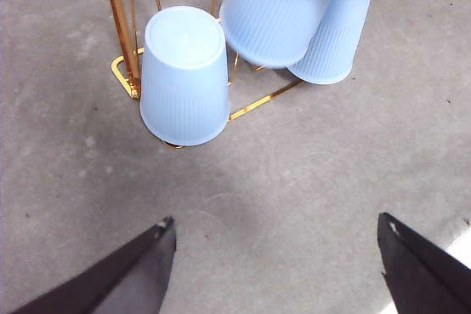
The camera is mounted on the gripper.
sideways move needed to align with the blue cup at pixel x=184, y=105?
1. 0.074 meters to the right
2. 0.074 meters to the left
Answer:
2. 0.074 meters to the left
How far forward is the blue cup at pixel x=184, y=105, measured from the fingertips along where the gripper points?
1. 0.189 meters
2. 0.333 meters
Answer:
1. 0.189 meters
